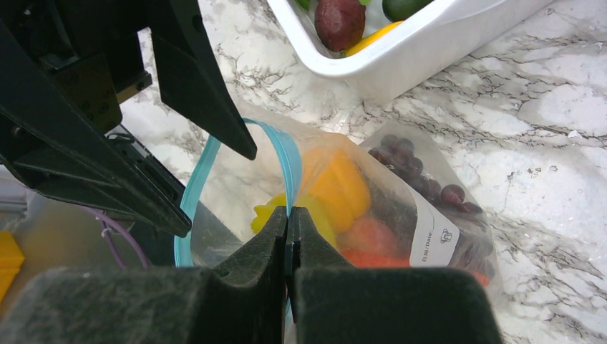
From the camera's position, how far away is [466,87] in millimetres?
340

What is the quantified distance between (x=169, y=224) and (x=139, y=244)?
42.2 centimetres

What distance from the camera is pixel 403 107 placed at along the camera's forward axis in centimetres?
36.6

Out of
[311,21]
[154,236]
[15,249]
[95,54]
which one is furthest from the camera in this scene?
[15,249]

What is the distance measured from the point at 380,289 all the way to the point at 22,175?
179 millimetres

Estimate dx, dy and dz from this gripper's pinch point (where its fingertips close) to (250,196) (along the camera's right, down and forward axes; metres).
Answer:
(-0.071, 0.013, 0.285)

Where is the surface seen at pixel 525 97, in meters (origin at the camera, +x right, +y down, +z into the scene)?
(0.225, -0.078, 0.314)

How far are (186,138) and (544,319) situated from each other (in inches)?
19.99

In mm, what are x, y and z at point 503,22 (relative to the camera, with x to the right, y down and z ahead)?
(192, -147, 297)

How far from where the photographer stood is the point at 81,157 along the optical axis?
4.81 inches

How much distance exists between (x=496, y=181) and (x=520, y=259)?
7.7 centimetres

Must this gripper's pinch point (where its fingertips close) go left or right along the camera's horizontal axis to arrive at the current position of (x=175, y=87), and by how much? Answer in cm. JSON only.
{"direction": "left", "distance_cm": 6.8}

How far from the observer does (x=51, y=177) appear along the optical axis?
0.15m

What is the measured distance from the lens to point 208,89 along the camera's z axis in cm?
17.0

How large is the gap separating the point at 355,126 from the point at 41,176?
12.22 inches

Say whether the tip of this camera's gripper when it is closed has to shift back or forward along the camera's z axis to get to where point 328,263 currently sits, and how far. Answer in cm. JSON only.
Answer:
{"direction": "back", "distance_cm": 6.9}

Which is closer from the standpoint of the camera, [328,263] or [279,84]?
[328,263]

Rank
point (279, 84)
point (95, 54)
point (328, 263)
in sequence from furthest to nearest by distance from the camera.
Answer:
point (279, 84)
point (95, 54)
point (328, 263)

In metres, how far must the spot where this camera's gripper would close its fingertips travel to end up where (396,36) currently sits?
0.16

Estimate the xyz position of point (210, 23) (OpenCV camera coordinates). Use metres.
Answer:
(-0.165, -0.259, 0.530)

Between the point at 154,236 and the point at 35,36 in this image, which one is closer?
the point at 35,36

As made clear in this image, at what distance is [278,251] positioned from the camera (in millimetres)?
94

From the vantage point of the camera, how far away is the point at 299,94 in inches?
16.89

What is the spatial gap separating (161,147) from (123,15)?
0.41 metres

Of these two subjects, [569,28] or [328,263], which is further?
[569,28]

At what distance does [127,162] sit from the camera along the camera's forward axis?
0.440ft

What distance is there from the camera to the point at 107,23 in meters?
0.14
